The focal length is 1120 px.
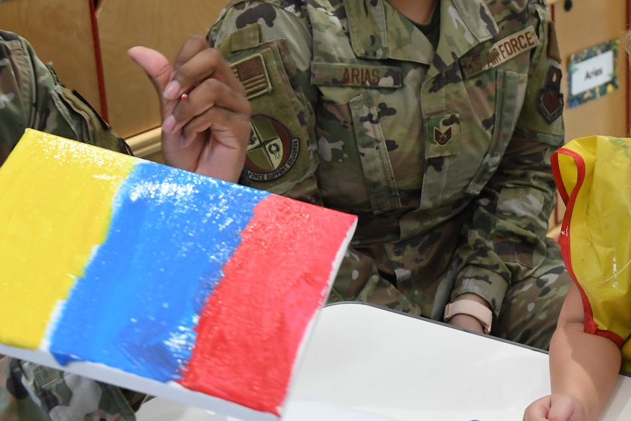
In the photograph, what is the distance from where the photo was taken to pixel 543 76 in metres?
2.08

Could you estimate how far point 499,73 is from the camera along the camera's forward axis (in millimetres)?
2021

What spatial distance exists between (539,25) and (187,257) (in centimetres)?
138

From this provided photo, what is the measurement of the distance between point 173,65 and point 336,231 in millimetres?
491

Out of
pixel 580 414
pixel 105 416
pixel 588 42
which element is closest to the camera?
pixel 105 416

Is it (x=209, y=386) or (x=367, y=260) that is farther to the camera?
(x=367, y=260)

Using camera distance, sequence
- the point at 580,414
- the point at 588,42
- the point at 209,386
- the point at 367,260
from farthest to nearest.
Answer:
1. the point at 588,42
2. the point at 367,260
3. the point at 580,414
4. the point at 209,386

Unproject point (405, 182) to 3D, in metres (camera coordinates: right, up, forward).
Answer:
(0.16, 0.05, 2.00)

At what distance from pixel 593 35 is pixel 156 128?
144cm

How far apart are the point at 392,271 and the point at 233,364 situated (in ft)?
4.13

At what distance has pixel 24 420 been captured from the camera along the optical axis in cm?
97

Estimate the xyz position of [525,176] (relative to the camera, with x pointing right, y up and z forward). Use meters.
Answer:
(0.39, 0.06, 2.07)

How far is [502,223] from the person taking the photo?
6.62 feet

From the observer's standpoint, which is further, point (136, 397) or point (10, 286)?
point (136, 397)

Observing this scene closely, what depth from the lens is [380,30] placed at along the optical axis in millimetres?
1935

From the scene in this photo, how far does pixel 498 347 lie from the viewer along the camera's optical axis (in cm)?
134

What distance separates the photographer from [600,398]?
3.97ft

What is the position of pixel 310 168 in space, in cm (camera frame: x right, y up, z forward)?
(-1, 7, 191)

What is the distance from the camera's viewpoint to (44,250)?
847 mm

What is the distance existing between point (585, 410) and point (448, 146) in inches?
35.2

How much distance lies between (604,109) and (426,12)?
134 centimetres

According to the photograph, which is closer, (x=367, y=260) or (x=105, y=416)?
(x=105, y=416)

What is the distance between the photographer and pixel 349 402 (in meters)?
1.25
